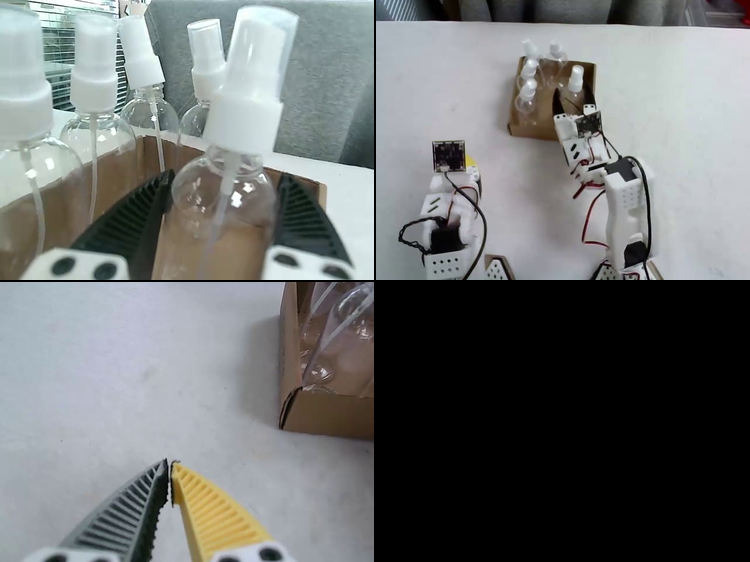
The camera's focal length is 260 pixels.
Query: I want the one farther from the camera, the spot at 301,74 or the spot at 29,162.
Result: The spot at 301,74
Query: what depth is the spot at 168,61 at
Result: 43.6 cm
Query: Along the optical axis, what's the offset from the spot at 141,225 to the spot at 143,110?
Result: 8.0 cm
Query: Distance between the spot at 33,15 and the spot at 168,61 please
Result: 36.0 cm
Query: How much more remote from the camera is the spot at 329,33 than the spot at 33,15?
Result: 23.0 cm
Query: I'd like to know the distance between the spot at 143,110 and the spot at 329,33.
Result: 26.7 cm
